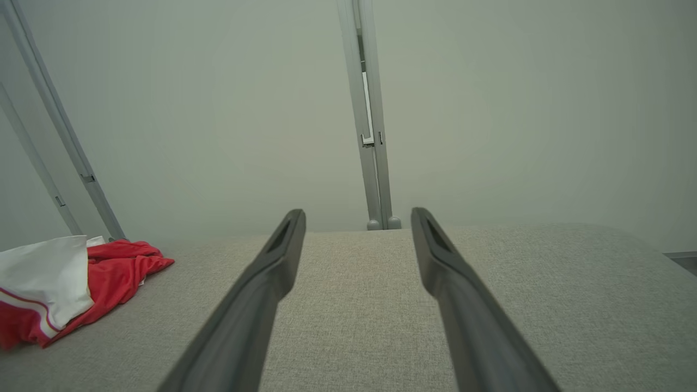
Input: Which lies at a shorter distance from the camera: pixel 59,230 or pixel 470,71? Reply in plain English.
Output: Pixel 470,71 sits closer.
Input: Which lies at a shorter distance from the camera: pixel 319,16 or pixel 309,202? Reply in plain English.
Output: Pixel 319,16 sits closer.
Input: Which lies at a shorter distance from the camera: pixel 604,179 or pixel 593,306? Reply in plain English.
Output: Pixel 593,306 sits closer.
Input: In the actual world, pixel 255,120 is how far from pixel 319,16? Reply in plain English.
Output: 306 mm or so.
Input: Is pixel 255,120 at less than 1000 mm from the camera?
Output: yep
